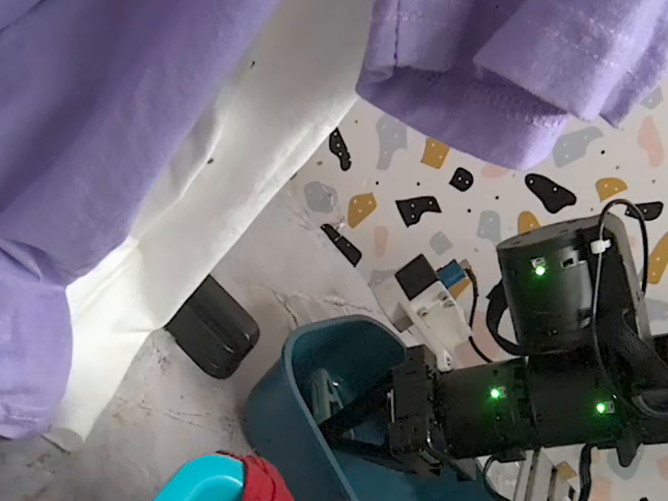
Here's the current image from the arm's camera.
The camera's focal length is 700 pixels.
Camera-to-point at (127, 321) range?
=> 42.8 cm
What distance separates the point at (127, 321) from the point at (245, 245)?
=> 20.0 cm
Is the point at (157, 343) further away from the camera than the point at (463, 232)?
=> Nope
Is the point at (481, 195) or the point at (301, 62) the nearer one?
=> The point at (301, 62)
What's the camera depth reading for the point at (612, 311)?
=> 40.8 cm
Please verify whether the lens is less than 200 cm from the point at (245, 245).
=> Yep
